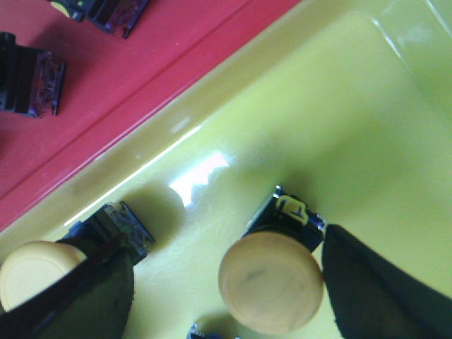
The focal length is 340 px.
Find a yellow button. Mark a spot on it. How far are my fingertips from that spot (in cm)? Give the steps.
Where the fingertips would meet: at (230, 256), depth: about 11.7 cm
Yellow button: at (270, 280), depth: about 11.5 cm
Ahead = object depth - fingertip depth = 11.5 - 11.7 = -0.2 cm
Right of the fingertips: about 1.3 cm
Down from the fingertips: about 0.7 cm
Total distance = sqrt(ahead^2 + right^2 + down^2) = sqrt((-0.2)^2 + 1.3^2 + 0.7^2) = 1.5 cm
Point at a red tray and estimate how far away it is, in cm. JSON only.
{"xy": [120, 80], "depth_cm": 20.7}
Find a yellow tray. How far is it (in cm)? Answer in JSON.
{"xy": [330, 109], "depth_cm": 19.1}
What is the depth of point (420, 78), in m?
0.182
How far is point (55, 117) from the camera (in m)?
0.215
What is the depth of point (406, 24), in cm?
17.8
